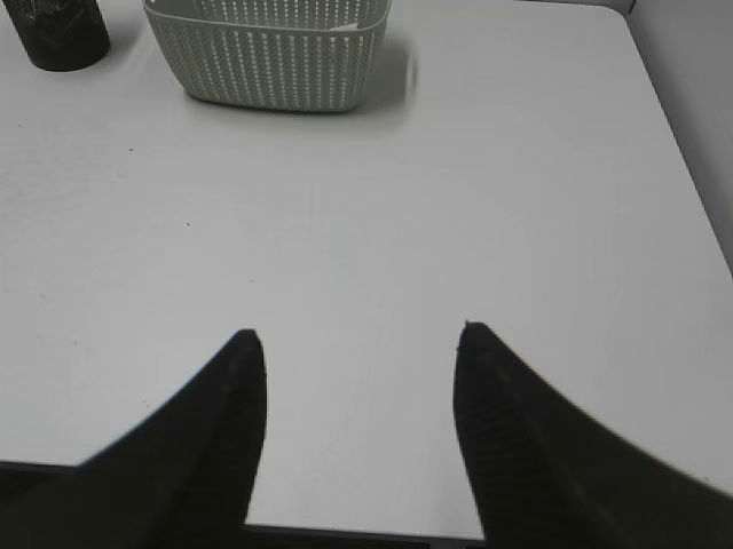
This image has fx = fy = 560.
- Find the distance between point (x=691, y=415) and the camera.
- 34.7 centimetres
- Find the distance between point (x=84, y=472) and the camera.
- 7.0 centimetres
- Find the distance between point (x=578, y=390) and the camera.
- 35.4 centimetres
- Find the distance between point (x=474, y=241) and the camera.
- 42.5 centimetres
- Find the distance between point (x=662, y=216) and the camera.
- 44.8 centimetres
